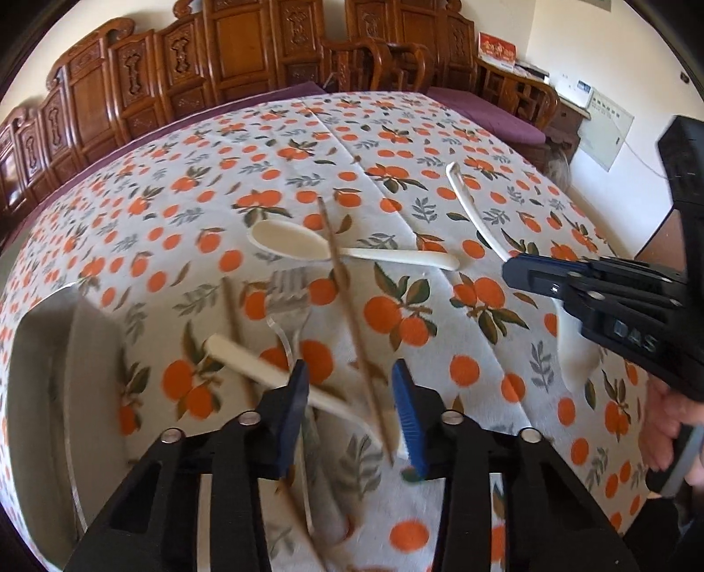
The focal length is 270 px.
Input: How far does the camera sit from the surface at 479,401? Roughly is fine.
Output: about 14 centimetres
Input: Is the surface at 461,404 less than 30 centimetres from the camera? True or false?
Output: true
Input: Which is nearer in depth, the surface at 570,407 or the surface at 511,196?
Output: the surface at 570,407
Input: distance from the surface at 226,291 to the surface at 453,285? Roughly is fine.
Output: about 16 centimetres
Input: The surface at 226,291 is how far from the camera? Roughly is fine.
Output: about 18 centimetres
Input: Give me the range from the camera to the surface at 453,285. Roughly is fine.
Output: about 19 centimetres
